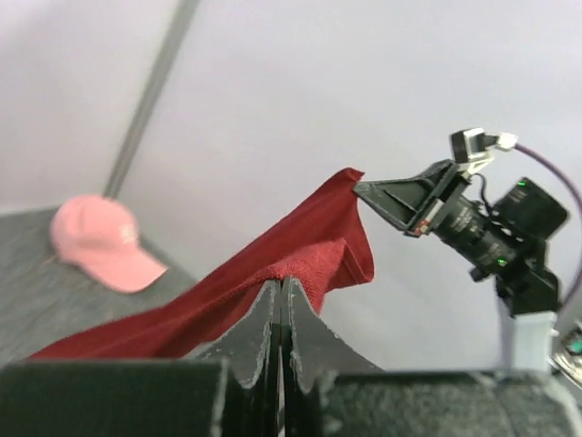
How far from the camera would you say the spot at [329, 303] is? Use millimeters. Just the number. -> 952
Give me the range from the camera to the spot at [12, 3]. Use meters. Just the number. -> 0.672
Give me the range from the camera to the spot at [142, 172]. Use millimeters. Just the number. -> 1093
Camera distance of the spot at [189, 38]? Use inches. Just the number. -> 38.6
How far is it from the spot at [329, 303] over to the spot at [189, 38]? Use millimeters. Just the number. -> 694
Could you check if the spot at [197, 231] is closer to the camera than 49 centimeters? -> nope
